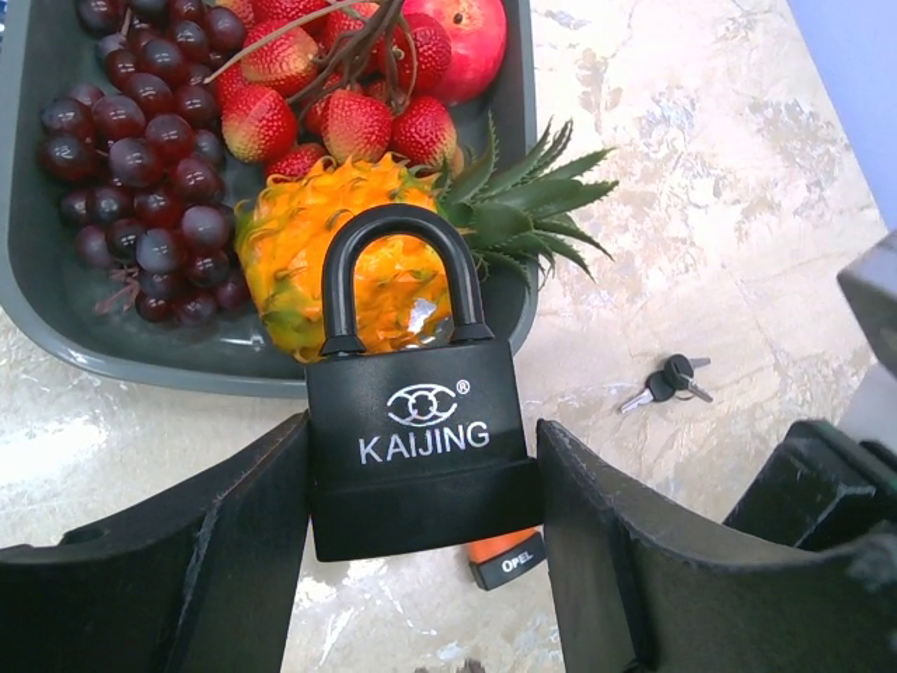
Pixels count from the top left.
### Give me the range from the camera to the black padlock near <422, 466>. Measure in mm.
129 mm

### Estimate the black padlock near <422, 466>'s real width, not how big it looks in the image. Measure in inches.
2.0 in

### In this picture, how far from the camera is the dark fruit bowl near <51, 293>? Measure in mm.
245 mm

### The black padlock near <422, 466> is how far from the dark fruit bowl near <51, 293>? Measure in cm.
21.7 cm

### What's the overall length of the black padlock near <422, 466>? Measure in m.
0.085 m

